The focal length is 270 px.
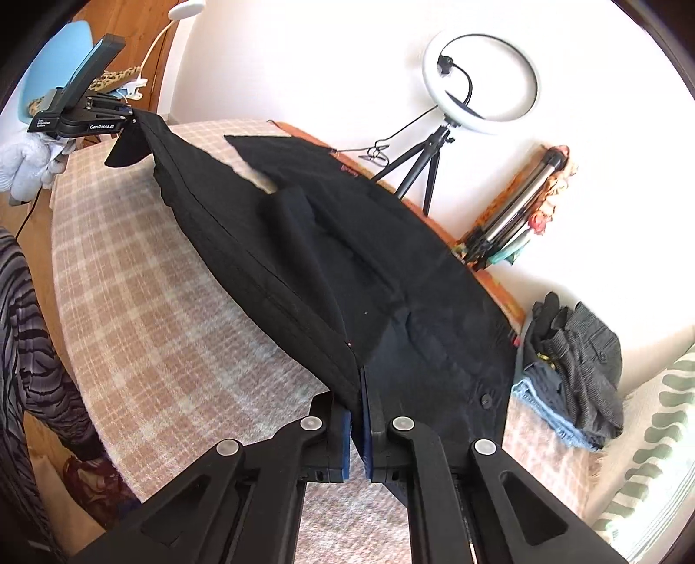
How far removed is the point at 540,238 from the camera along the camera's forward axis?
1.454 feet

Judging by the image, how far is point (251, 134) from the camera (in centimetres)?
50.9

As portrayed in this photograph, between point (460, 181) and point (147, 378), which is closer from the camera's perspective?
point (147, 378)

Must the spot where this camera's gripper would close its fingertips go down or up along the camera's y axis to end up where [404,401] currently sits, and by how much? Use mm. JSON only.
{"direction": "down", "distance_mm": 59}

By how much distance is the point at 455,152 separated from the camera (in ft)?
1.56

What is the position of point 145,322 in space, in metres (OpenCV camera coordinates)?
(-0.175, 0.020, 0.179)

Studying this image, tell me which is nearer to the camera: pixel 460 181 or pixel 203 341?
pixel 203 341

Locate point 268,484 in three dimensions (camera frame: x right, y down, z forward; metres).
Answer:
(-0.020, 0.045, 0.052)

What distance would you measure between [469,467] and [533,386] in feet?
1.11

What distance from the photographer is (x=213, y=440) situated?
0.16m

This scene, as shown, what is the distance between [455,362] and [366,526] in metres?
0.21

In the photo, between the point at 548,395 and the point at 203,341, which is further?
the point at 548,395

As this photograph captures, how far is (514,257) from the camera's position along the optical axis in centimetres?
45.7

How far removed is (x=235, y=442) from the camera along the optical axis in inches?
2.60

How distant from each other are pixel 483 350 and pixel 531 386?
0.09 m

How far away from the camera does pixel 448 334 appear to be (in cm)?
32.1

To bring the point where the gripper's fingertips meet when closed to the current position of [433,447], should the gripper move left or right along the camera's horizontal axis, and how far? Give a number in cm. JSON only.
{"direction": "right", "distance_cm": 2.2}

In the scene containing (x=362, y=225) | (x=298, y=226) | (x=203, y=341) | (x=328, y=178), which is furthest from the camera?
(x=328, y=178)

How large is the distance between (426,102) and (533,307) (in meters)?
0.51

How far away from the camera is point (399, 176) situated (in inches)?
22.52

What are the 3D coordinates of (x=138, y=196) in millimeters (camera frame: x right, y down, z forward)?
(-281, -136, 253)

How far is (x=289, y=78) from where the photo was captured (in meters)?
0.60

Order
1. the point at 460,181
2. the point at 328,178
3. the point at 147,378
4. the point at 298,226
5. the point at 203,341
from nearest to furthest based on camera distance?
the point at 147,378 → the point at 203,341 → the point at 298,226 → the point at 328,178 → the point at 460,181

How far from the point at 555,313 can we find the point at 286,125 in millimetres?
843

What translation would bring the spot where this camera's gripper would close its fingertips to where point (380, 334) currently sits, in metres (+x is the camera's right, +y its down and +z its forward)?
(0.028, -0.001, 0.141)

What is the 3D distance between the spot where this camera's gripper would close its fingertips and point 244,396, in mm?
109

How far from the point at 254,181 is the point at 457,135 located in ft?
1.35
